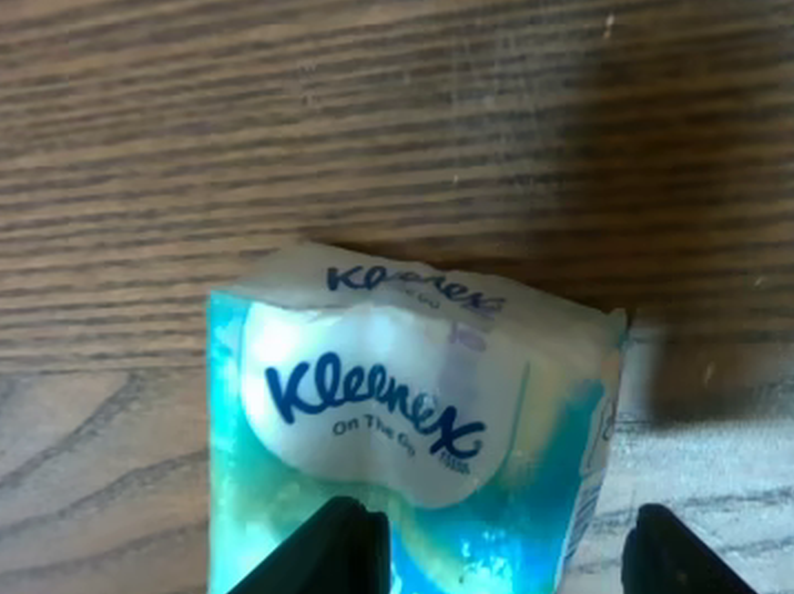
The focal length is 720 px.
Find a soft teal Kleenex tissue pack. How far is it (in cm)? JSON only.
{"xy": [413, 380], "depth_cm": 8.8}
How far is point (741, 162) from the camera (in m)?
0.093
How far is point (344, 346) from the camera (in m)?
0.089
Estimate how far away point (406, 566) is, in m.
0.097
